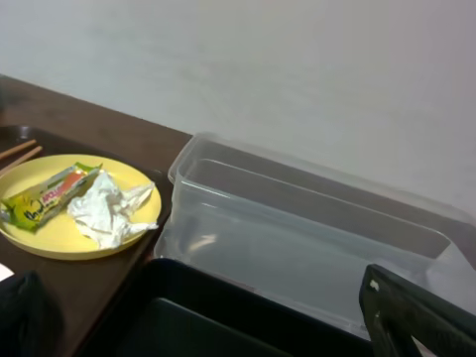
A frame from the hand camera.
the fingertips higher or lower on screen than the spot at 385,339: higher
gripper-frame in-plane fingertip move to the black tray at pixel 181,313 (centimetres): left 1.3 and down 15.5
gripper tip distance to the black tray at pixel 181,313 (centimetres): 20.5
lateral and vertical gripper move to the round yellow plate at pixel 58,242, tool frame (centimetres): left 13.7 and down 12.0
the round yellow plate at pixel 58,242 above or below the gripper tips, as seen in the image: above
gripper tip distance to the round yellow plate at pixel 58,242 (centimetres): 26.2
